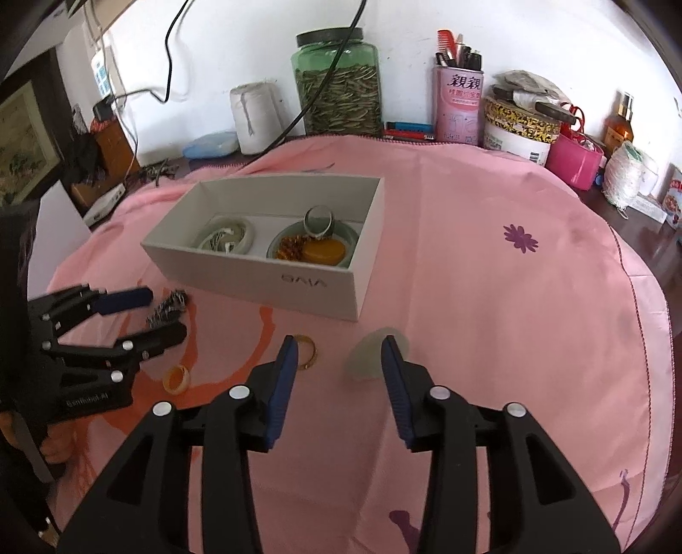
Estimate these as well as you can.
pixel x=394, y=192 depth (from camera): 23.8 cm
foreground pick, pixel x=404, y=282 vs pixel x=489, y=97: Pixel x=404, y=282
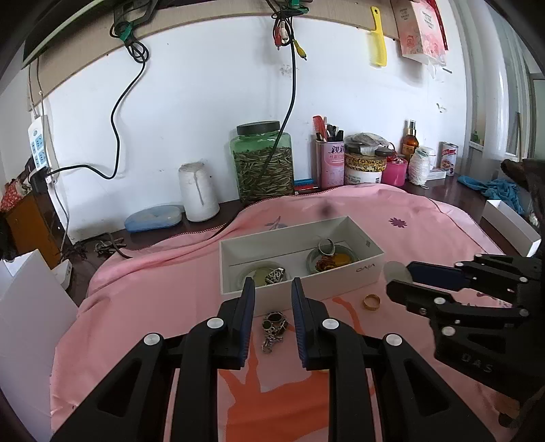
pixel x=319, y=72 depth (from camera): 36.8 cm
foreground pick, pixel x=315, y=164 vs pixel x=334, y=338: Pixel x=334, y=338
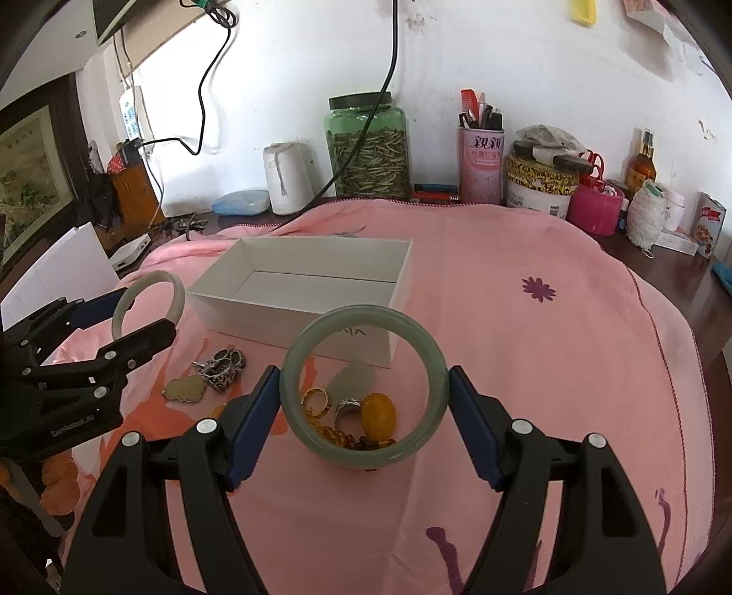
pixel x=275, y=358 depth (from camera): 21.0 cm
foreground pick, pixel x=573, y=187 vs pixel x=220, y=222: Pixel x=573, y=187
